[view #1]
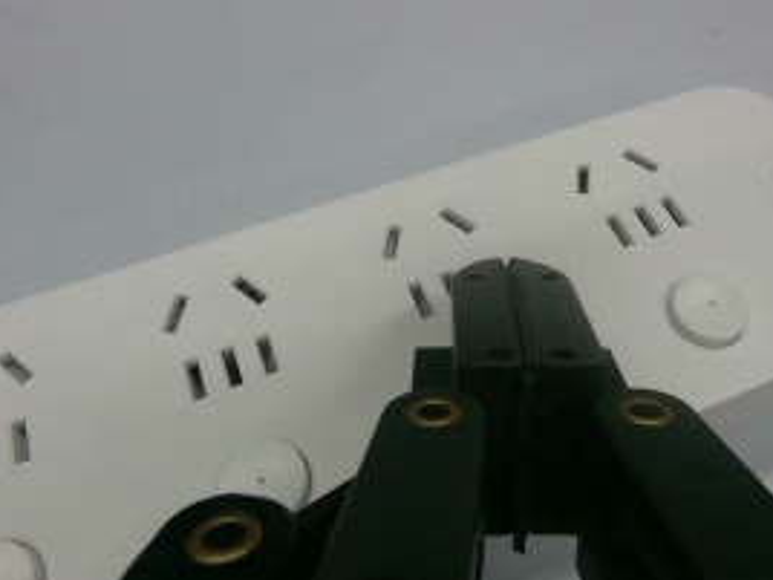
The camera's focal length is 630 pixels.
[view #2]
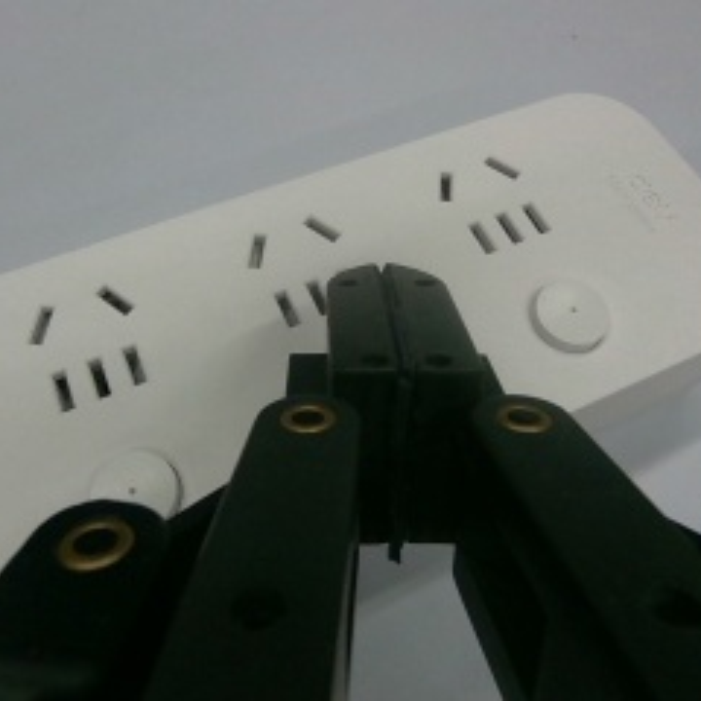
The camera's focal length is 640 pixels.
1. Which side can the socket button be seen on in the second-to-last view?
right
